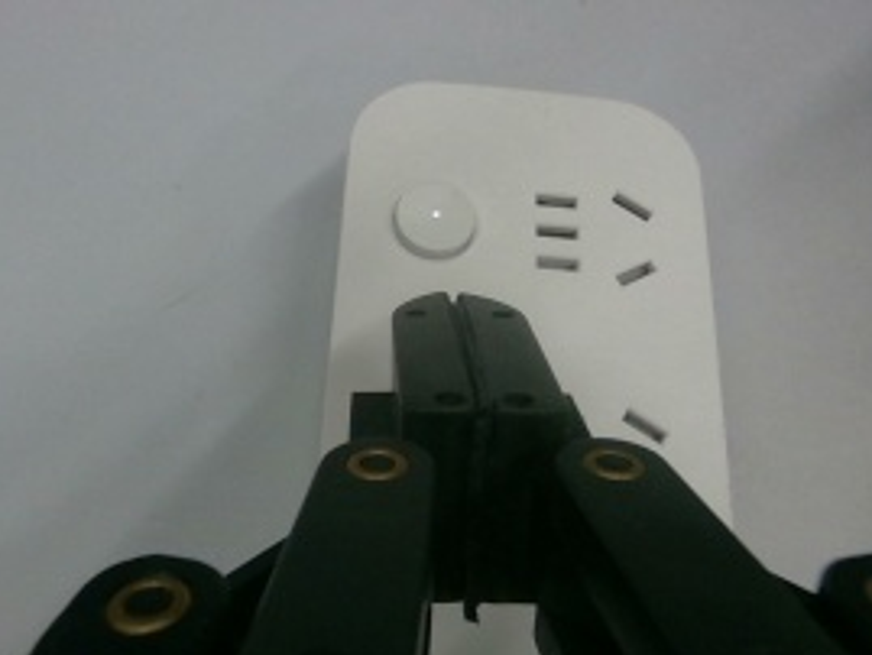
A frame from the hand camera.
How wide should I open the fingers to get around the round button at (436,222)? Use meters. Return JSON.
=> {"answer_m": 0.015}
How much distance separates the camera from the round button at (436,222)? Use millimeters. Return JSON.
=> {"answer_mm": 126}
